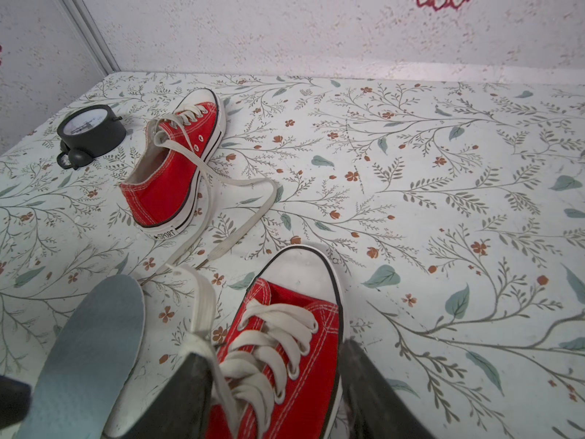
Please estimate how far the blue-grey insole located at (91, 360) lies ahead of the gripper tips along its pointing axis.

I'd say 7.2cm.

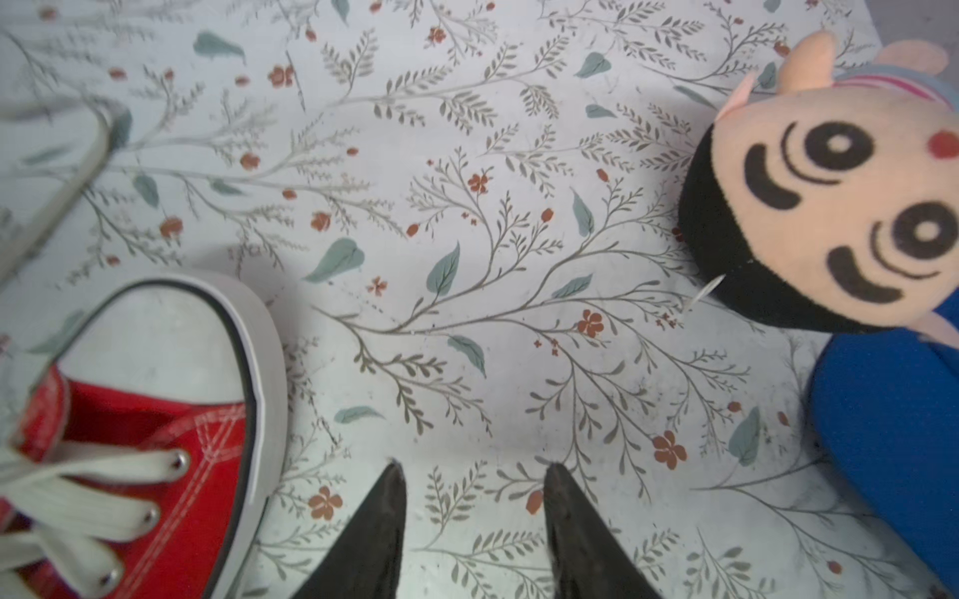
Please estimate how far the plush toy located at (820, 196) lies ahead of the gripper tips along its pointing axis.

I'd say 8.3cm.

